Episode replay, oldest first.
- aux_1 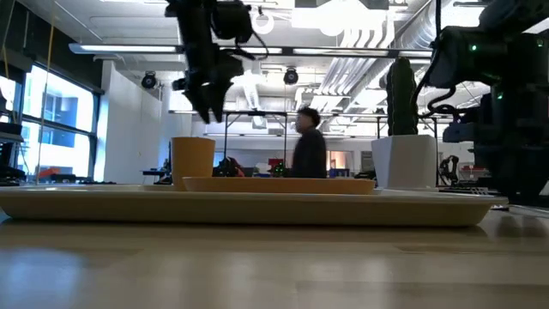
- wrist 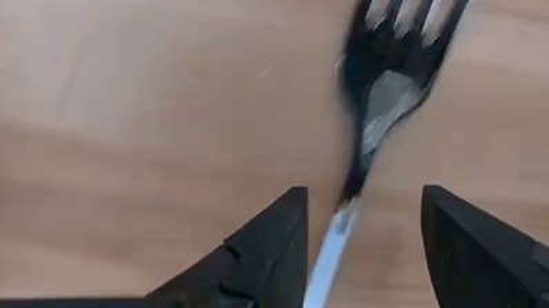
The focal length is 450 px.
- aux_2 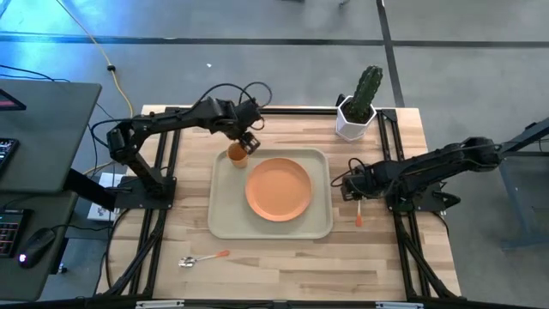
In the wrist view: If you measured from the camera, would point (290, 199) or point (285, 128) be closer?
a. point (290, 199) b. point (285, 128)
a
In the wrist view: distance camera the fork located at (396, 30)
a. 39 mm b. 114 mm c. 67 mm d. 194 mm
b
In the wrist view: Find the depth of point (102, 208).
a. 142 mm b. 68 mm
a
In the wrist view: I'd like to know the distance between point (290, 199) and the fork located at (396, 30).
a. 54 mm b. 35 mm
a
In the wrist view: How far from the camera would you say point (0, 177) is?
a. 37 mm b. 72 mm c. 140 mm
c
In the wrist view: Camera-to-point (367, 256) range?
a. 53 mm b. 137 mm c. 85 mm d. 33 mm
b
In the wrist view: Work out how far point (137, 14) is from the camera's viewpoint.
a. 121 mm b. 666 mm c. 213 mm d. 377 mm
a
